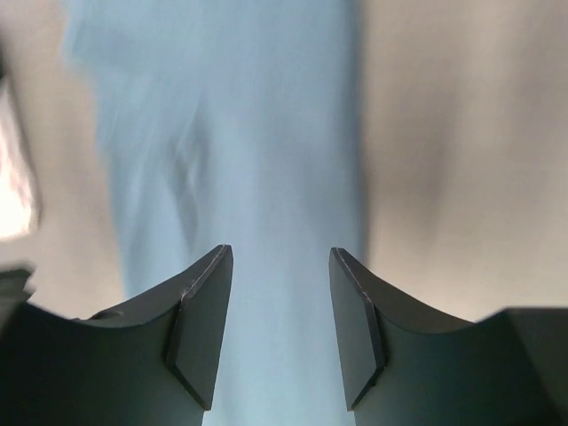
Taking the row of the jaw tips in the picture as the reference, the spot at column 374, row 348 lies below it.
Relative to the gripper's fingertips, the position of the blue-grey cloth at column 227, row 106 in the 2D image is higher.
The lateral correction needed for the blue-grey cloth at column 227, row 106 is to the left.
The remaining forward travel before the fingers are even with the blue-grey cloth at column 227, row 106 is 13 cm.
